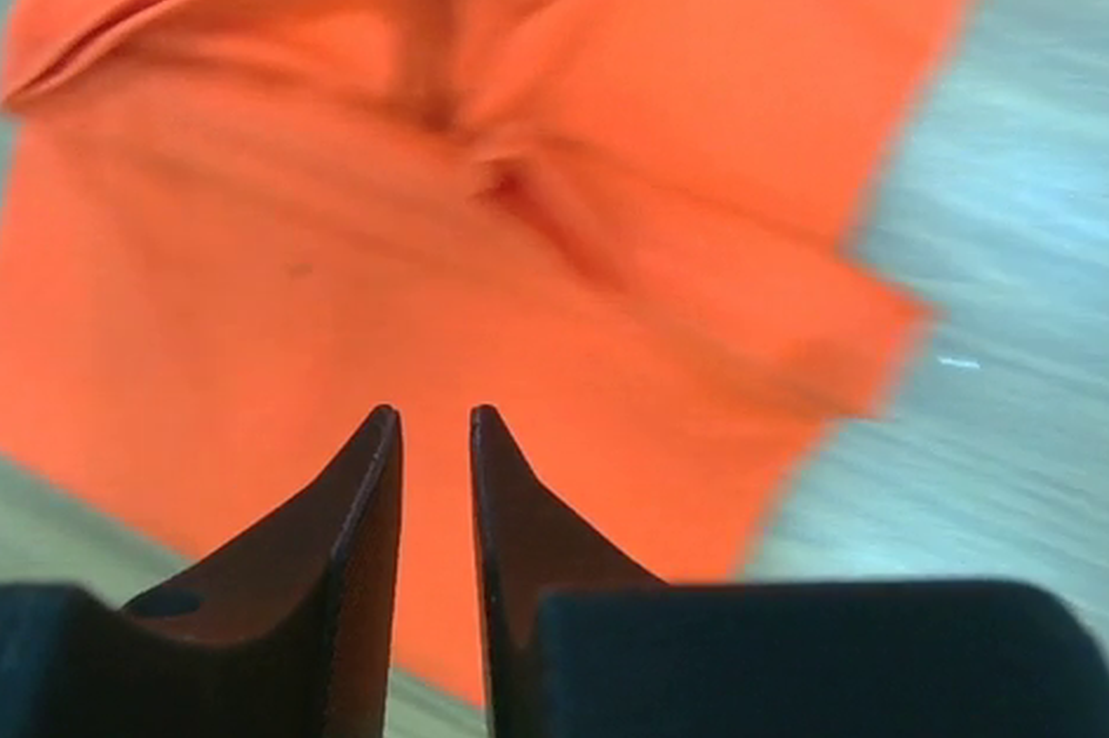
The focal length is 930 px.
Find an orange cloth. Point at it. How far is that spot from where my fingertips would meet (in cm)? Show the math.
Where the fingertips would meet: pixel (431, 428), depth ≈ 14.9 cm
Orange cloth: pixel (454, 76), depth ≈ 22.5 cm
Ahead = object depth - fingertip depth = 22.5 - 14.9 = 7.6 cm
Right of the fingertips ≈ 0.2 cm
Down from the fingertips ≈ -7.6 cm
Straight-line distance = sqrt(ahead^2 + right^2 + down^2) = sqrt(7.6^2 + 0.2^2 + (-7.6)^2) = 10.7 cm
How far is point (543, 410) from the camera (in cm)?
23.6
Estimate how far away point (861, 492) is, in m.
0.225
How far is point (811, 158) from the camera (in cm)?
21.3
